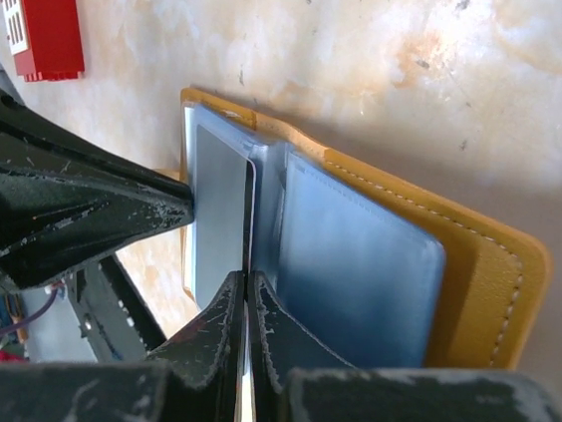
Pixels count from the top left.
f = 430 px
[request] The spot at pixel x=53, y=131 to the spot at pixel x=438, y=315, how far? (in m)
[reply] They're about 0.150 m apart.
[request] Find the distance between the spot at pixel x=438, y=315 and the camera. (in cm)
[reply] About 10.0 cm from the camera.
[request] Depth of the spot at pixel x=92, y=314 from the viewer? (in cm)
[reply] It's 38.1 cm away.
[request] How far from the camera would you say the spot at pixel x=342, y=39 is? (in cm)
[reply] I'd say 12.1 cm.
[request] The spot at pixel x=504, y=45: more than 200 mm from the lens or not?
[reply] No
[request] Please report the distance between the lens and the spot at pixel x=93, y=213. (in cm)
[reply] Looks like 17.3 cm.
